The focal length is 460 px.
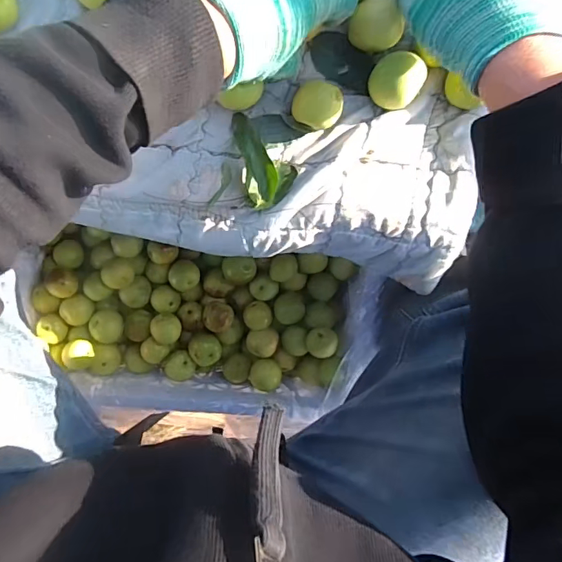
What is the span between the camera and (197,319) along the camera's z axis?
0.546m

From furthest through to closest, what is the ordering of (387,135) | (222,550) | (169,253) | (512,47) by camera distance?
(169,253), (387,135), (512,47), (222,550)

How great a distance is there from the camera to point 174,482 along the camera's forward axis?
19.7 centimetres

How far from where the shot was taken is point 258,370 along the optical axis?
0.559 meters

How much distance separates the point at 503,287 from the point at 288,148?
0.189 metres

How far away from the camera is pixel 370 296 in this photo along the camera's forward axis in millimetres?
531

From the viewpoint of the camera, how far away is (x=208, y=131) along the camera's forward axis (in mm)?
346

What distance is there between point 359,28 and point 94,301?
1.309 feet

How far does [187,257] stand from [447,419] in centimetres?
32.0

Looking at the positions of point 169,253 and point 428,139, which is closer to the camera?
point 428,139

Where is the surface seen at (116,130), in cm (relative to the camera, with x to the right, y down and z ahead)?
(-7.4, -6.8, 19.5)

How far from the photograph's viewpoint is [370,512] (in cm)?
35.3

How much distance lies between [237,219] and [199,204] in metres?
0.034

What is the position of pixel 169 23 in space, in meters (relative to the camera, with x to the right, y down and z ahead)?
(-0.052, -0.118, 0.200)

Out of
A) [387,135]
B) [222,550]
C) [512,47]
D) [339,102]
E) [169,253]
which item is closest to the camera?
[222,550]

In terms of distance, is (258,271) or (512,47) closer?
(512,47)

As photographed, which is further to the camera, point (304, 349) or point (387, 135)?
point (304, 349)

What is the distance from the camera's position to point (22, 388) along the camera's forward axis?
326 mm

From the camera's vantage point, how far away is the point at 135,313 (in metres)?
0.541

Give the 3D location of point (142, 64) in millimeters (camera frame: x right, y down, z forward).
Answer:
(-63, -97, 195)

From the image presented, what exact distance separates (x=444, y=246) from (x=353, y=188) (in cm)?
8.1

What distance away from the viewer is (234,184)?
1.180 feet

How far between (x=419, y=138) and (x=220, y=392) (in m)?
0.352
